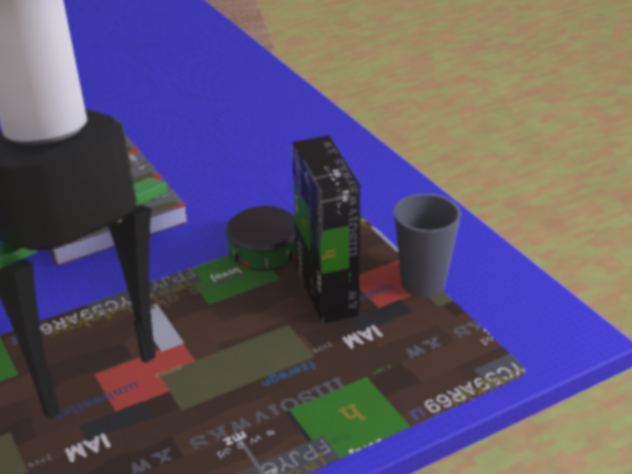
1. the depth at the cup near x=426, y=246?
1.041 m.
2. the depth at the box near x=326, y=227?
0.987 m.
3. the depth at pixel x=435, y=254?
1.050 m.
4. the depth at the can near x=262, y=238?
1.124 m.
